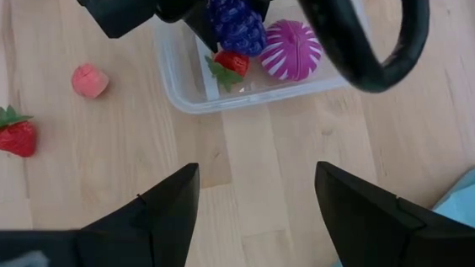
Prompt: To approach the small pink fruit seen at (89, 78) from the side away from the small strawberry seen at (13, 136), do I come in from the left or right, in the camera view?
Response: right

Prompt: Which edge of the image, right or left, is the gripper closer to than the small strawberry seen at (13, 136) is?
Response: right

